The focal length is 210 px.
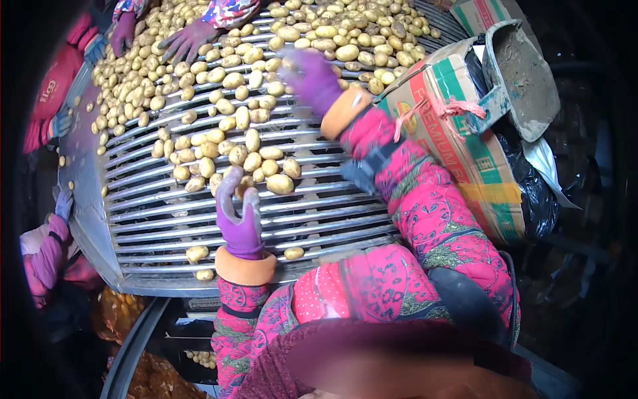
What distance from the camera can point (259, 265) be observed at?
29.5cm

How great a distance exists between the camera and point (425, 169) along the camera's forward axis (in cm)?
28.5

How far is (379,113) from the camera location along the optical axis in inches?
11.39

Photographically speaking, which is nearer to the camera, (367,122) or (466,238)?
(466,238)

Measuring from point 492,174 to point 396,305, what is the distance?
0.804 ft

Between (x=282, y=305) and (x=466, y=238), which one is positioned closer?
(x=466, y=238)

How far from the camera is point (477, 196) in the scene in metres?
0.292

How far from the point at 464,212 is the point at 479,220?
161 millimetres

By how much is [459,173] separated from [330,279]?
0.906 ft

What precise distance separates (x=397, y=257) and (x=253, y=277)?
0.207m

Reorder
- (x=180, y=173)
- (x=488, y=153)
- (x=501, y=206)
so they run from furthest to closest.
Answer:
1. (x=180, y=173)
2. (x=501, y=206)
3. (x=488, y=153)

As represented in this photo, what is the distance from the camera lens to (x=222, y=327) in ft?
0.907

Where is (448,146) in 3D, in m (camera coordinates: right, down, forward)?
(0.197, -0.093, 0.289)

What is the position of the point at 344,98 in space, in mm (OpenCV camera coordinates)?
(23, -154, 276)

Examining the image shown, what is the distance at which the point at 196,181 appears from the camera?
0.362 metres

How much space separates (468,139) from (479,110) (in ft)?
0.361

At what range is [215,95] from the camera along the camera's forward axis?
1.138 ft

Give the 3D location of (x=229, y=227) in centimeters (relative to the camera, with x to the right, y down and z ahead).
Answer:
(-15.2, 3.8, 28.4)

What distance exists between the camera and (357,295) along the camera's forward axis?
0.701 ft

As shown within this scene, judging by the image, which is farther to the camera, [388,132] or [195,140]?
[195,140]

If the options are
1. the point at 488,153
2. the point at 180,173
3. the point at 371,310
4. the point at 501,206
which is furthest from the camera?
the point at 180,173

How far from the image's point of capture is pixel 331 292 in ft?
0.760

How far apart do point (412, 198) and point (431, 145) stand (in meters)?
0.121
